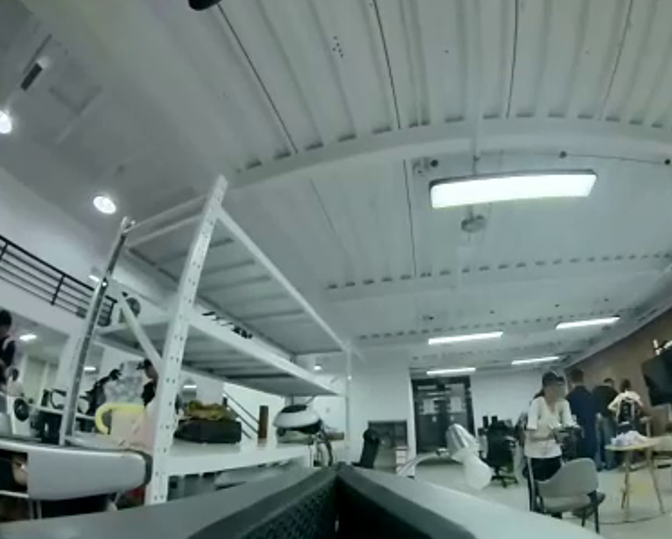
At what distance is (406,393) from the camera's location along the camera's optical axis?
455.9cm

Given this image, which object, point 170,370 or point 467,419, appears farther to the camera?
point 467,419

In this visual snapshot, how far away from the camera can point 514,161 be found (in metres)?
1.849

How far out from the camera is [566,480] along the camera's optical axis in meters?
1.170

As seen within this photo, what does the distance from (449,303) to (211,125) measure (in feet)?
11.832

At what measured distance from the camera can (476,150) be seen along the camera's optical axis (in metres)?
1.560

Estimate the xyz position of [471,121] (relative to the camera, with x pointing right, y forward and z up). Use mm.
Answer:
(857, 1621, 991)

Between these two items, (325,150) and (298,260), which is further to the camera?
(298,260)

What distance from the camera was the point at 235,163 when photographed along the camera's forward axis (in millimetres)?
1984

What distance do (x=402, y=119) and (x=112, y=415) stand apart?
2.122m

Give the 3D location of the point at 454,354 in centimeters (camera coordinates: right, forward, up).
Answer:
(231.5, 479.6, -157.4)

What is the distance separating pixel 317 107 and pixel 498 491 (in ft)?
17.817

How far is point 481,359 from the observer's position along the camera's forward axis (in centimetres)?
463.4

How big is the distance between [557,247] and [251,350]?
3.331m

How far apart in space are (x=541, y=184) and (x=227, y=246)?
6.267ft

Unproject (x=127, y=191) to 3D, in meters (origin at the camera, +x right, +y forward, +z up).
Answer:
(-1.845, 2.120, 0.766)

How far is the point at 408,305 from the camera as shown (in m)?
3.946

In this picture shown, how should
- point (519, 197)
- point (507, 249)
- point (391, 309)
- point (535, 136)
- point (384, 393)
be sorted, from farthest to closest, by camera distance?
point (384, 393) > point (391, 309) > point (507, 249) > point (519, 197) > point (535, 136)

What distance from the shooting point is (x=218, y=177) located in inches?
39.43

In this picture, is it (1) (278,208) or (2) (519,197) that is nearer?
(2) (519,197)

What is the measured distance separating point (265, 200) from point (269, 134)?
0.626 metres

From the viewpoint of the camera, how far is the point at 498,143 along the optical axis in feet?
5.009

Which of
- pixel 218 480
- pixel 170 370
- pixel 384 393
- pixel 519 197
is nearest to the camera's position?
pixel 170 370
